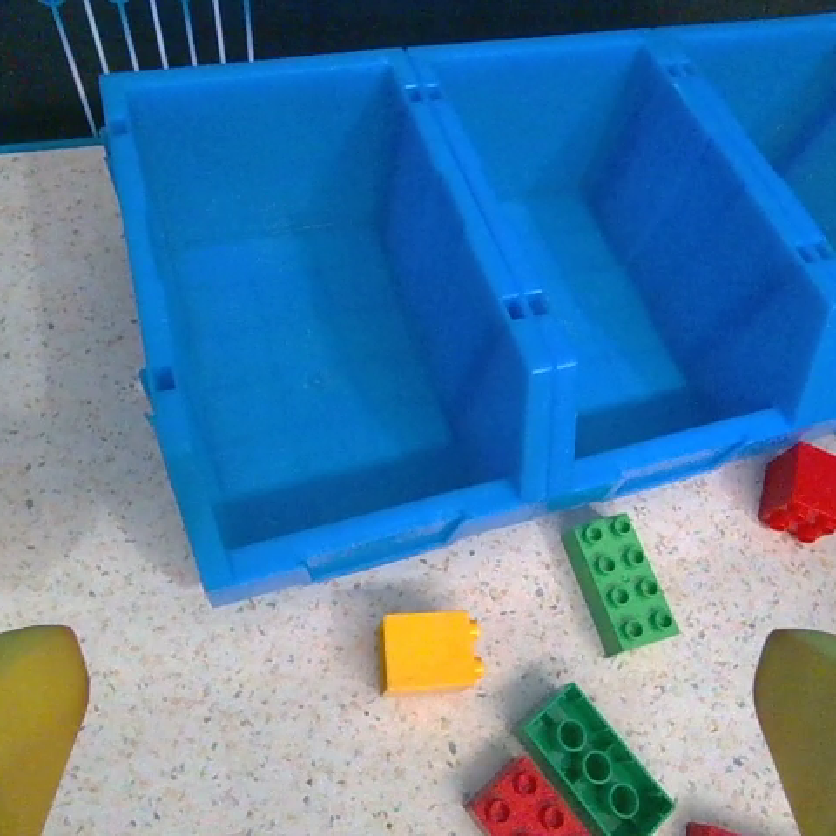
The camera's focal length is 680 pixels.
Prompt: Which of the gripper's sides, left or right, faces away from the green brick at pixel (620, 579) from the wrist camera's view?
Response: left

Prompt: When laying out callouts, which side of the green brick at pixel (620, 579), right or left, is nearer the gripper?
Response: left

